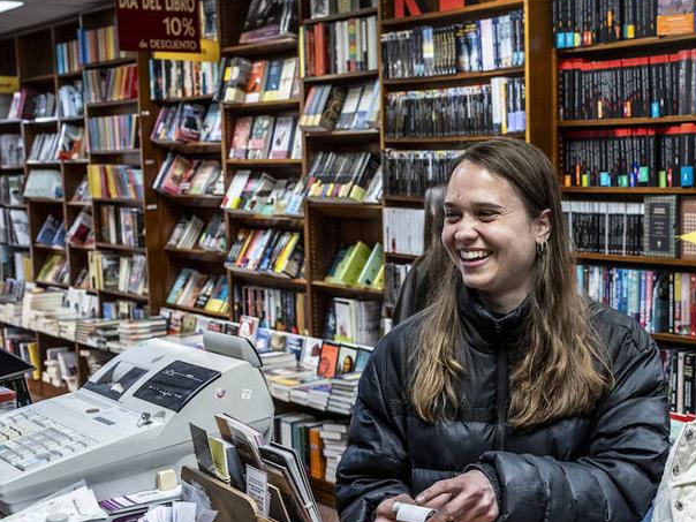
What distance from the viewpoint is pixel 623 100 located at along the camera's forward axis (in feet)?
14.6

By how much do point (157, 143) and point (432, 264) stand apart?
182 inches

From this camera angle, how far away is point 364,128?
573 cm

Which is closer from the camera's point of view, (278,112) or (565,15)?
(565,15)

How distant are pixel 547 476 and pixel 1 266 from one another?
31.0ft

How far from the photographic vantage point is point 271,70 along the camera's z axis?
6.53m

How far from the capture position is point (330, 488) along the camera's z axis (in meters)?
5.68

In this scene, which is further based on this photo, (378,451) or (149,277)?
(149,277)

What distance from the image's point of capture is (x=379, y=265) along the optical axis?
19.0 feet

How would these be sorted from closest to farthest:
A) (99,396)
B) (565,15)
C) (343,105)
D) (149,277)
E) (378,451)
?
(378,451) → (99,396) → (565,15) → (343,105) → (149,277)

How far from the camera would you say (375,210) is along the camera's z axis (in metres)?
5.95

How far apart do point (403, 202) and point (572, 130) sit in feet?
3.41

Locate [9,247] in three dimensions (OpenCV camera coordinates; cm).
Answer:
(-325, -12, 1029)

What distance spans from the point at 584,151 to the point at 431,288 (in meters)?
1.67

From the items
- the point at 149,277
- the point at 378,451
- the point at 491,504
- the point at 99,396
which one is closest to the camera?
the point at 491,504

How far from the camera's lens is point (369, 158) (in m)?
5.82

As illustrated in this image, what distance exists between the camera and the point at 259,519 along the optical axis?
177 centimetres

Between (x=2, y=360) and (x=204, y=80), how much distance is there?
392 cm

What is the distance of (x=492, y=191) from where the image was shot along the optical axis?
215cm

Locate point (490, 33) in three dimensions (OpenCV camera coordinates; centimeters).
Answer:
(67, -106, 487)

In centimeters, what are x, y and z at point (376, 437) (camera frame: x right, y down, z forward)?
(6, 36, 208)

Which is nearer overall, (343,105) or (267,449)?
(267,449)

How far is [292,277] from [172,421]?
3.90 metres
